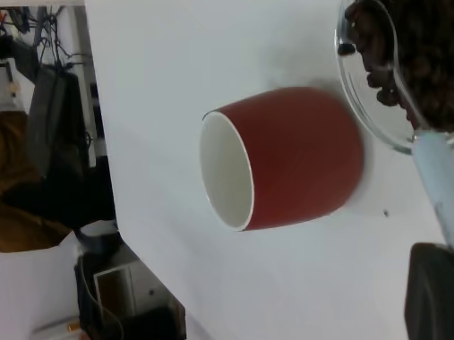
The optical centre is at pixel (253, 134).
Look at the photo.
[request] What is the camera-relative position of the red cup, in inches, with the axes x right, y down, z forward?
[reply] [0.6, 0.3, 12.9]
